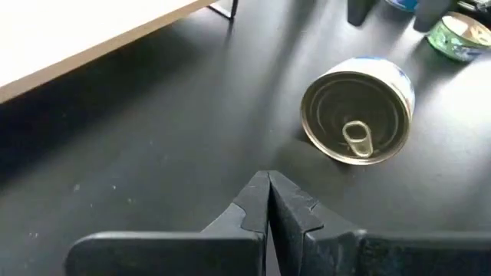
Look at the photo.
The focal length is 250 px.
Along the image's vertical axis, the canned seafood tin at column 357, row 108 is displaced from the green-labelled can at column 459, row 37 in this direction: down.
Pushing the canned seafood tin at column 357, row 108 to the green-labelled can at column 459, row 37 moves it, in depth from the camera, farther
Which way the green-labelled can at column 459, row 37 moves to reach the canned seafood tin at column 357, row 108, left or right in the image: left.
